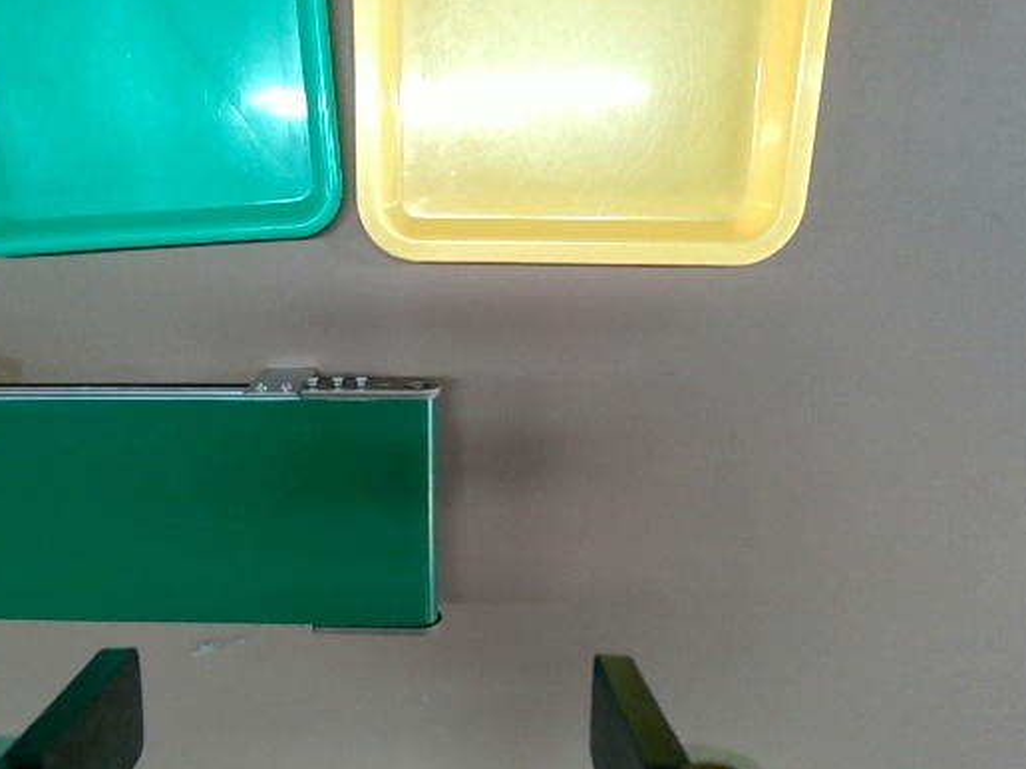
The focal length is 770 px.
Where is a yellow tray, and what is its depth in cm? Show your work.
Location: (589, 88)
Endpoints: (358, 89), (818, 89)
Span in the image = 818 - 358 = 460 px
Real span: about 26.3 cm
Depth = focal length * real span / span in the image = 770 * 26.3 / 460 = 44.0 cm
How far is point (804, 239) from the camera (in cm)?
48.0
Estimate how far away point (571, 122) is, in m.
0.469
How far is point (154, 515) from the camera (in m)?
0.475
